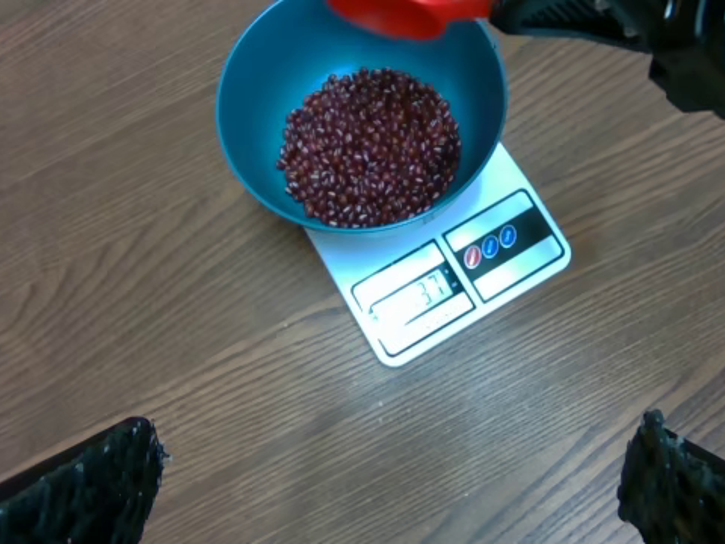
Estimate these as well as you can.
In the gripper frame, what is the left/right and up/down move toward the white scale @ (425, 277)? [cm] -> right: 1.8 cm, down: 7.8 cm
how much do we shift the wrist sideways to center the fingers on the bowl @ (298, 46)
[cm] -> left: 6.7 cm
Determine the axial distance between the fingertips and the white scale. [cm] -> roughly 23.0 cm
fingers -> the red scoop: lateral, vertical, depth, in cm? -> right: 0.5 cm, up: 7.5 cm, forward: 21.4 cm
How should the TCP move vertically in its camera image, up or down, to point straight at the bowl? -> up
